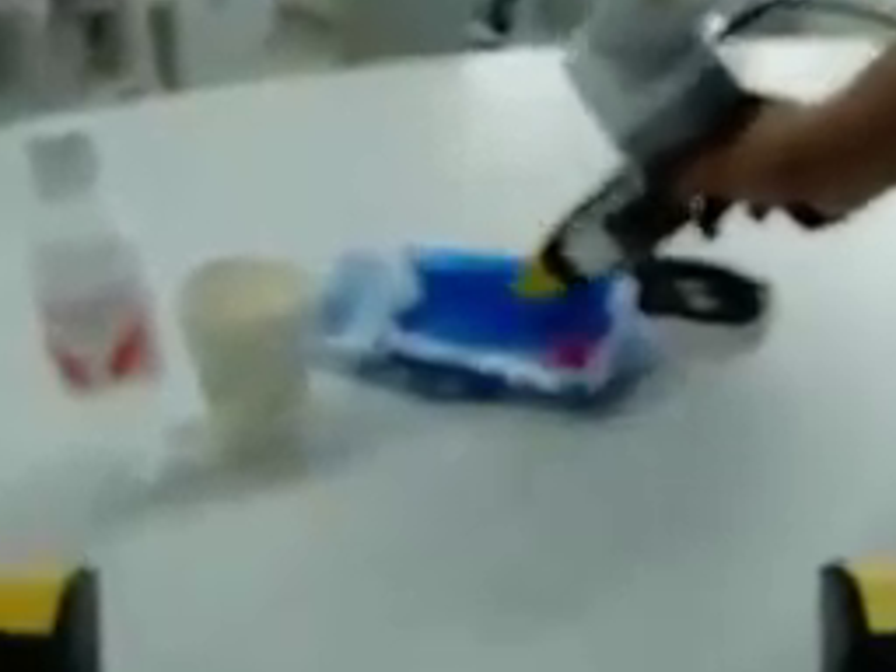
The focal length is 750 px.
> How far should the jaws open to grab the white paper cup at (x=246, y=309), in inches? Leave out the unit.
2.1
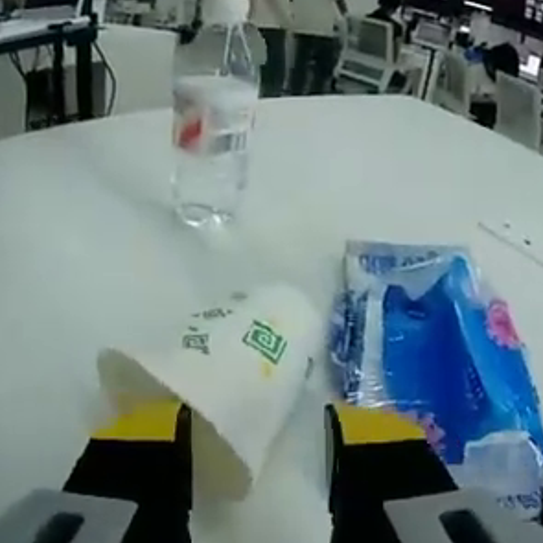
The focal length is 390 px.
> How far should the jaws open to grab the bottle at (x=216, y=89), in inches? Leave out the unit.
2.2
